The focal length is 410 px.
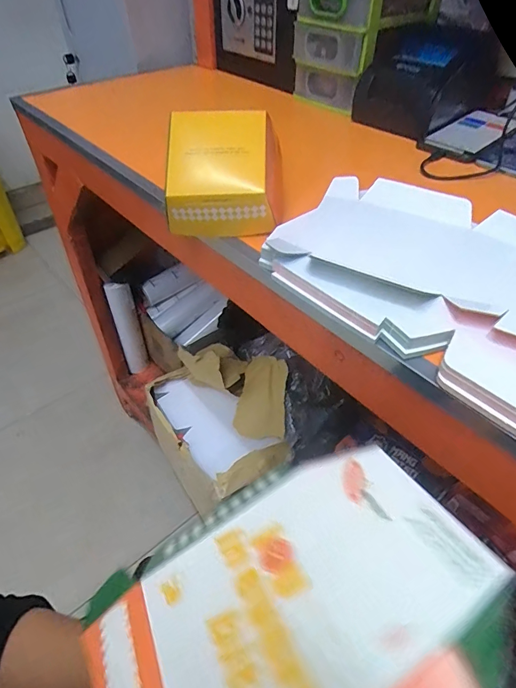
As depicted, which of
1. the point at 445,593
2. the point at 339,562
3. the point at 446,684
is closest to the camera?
the point at 446,684

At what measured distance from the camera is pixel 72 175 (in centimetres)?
65.5

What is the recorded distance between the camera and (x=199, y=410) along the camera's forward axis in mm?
932

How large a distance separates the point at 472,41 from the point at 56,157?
0.633 metres

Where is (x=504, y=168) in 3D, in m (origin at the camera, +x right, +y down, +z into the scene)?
(0.297, -0.212, 0.498)

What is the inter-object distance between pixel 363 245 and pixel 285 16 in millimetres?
522

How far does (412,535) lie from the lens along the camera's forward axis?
0.192 metres

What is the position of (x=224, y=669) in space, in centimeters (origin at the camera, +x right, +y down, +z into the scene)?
(-1.4, 13.5, 17.2)

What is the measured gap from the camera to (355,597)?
0.174m

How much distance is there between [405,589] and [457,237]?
31.4 cm

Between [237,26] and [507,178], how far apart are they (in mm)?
566

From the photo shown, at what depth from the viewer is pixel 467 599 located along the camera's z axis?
164 mm

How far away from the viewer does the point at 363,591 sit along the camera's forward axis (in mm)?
175

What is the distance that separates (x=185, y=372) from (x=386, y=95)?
0.670 m

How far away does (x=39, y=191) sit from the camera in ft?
7.742

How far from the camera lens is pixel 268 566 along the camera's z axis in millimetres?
200

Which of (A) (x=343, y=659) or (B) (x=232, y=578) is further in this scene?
(B) (x=232, y=578)

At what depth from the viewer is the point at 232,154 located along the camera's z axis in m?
0.362

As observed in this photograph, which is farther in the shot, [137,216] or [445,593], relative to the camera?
[137,216]

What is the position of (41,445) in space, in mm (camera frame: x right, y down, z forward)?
(-688, 323, 1315)

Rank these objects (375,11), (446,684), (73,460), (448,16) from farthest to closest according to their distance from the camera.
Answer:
(73,460) > (448,16) > (375,11) > (446,684)

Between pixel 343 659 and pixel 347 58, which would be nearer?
pixel 343 659

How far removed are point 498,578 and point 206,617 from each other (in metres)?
0.129
